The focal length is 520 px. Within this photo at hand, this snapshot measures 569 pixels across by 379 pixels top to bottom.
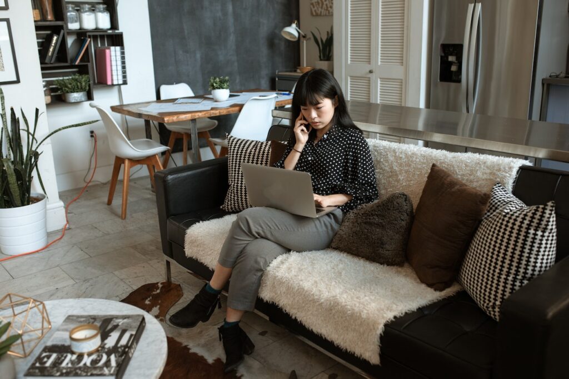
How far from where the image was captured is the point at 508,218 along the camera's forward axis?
1.53 meters

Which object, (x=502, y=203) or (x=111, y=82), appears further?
(x=111, y=82)

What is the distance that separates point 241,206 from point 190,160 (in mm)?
2565

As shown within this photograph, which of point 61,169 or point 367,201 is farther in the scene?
point 61,169

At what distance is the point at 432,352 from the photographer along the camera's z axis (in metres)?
1.42

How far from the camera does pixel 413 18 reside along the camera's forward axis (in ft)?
13.5

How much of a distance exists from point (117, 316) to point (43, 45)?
3234mm

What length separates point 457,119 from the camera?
2574 millimetres

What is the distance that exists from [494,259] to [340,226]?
692mm

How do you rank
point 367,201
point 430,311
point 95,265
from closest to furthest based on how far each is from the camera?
1. point 430,311
2. point 367,201
3. point 95,265

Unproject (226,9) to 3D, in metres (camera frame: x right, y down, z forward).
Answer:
(-0.57, -1.79, 5.19)

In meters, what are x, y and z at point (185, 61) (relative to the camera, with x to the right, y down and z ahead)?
(-0.94, -1.23, 5.01)

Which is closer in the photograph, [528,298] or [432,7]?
[528,298]

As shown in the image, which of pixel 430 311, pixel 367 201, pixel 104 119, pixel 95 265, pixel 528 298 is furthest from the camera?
pixel 104 119

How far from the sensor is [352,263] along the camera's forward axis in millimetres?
1926

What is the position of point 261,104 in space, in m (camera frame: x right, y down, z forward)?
(-0.17, -0.63, 3.84)

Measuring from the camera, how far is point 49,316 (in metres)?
1.64

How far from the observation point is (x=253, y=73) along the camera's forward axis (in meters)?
5.54

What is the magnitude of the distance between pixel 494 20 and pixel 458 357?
3.00m

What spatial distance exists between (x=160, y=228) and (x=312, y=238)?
94 cm

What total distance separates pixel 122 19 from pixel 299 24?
6.90ft

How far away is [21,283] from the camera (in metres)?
2.79

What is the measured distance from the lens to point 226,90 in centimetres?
415
